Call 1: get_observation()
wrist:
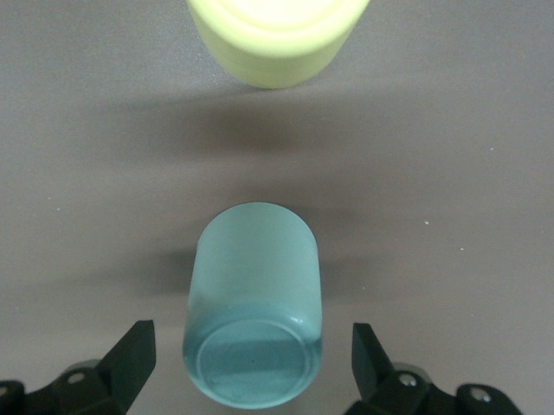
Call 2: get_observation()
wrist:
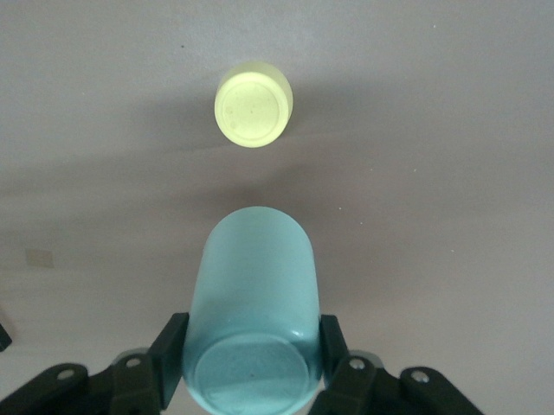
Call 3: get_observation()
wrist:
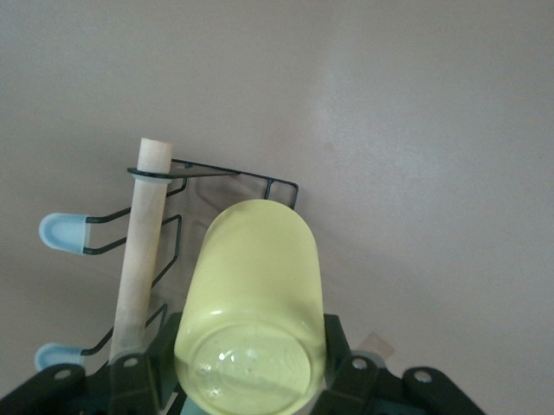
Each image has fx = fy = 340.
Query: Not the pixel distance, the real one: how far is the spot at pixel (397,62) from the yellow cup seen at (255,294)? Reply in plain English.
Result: A straight line from the spot at pixel (397,62) to the yellow cup seen at (255,294) would be 10.2 in long.
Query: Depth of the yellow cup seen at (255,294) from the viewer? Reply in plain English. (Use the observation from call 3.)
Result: The yellow cup seen at (255,294) appears at a camera distance of 4.8 in.
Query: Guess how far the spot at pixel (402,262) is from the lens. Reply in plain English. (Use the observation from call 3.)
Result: The spot at pixel (402,262) is at a depth of 12.3 in.
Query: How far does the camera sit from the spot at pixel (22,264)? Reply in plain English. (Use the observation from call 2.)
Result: Relative to the camera, the spot at pixel (22,264) sits at a depth of 15.4 in.
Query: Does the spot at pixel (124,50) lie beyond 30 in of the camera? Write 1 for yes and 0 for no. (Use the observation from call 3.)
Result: 0
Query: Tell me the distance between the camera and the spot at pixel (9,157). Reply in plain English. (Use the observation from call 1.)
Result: The depth of the spot at pixel (9,157) is 7.1 in.
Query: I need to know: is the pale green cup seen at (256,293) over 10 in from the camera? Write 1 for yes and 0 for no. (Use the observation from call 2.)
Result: 0
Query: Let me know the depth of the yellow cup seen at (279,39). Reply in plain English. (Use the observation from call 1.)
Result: The camera is separated from the yellow cup seen at (279,39) by 3.6 in.
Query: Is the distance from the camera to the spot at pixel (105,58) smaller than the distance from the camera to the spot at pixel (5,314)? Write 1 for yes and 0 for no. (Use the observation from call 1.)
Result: 1
